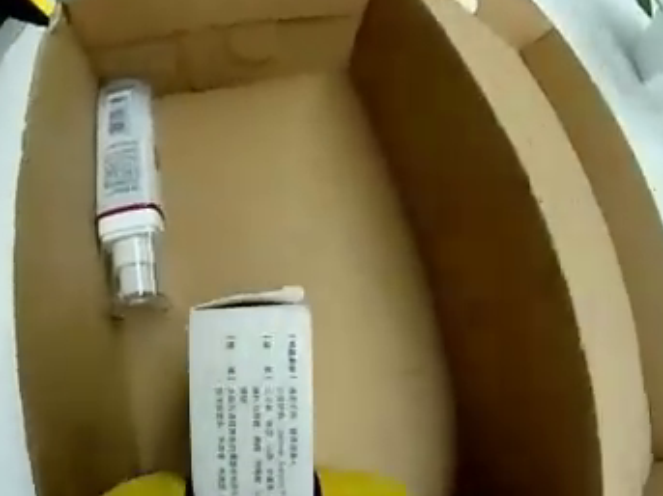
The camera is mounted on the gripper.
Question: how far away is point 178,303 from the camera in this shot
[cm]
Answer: Looks like 17.1 cm.

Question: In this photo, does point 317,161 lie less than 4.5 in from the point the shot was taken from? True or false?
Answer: false

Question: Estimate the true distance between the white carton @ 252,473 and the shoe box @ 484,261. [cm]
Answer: My estimate is 11.4 cm.

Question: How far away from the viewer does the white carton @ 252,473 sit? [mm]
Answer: Estimated at 78 mm.

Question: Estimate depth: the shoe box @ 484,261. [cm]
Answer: It's 15.1 cm away.

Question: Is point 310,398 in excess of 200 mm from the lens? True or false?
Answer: false

